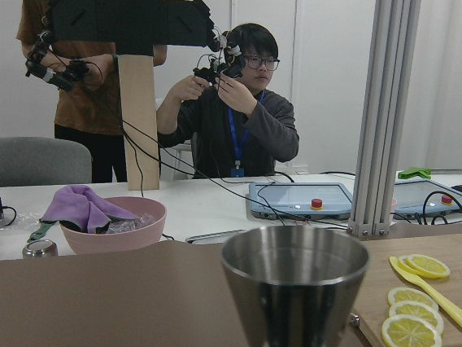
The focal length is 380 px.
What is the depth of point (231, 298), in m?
0.48
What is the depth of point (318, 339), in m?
0.11
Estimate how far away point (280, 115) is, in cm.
141.6
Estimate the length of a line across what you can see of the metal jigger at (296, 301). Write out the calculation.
Actual size ≈ 3.6 cm
Opposite edges: (235, 301), (353, 301)
Size in the image = 353 − 235 = 118 px
